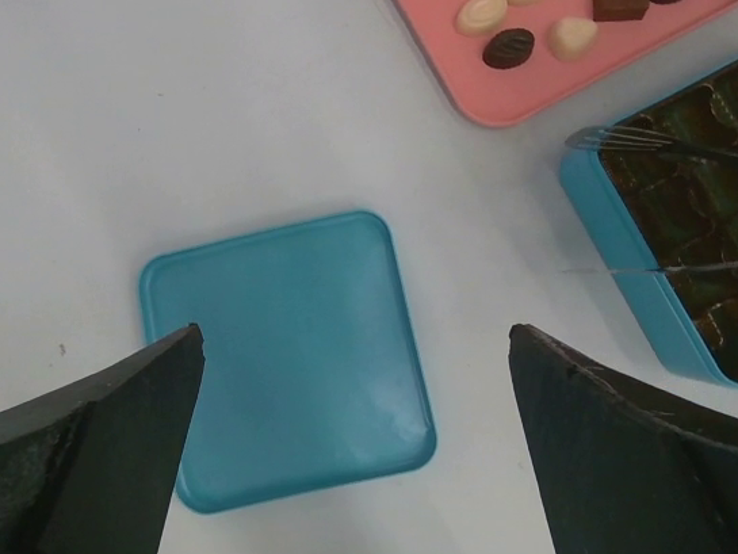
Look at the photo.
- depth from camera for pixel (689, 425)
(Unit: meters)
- The camera is separated from pixel (689, 425) by 0.079m.
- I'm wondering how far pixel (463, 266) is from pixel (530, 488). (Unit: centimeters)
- Pixel (530, 488) and pixel (463, 266) are 16.2cm apart.
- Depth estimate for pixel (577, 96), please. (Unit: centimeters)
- In camera coordinates, pixel (577, 96) has a depth of 38.6cm.
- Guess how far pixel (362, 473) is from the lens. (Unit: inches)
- Pixel (362, 473) appears at a camera distance of 14.5in.
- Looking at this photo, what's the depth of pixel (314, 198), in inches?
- From the lens, pixel (314, 198) is about 15.1in away.
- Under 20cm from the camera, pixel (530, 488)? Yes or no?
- no
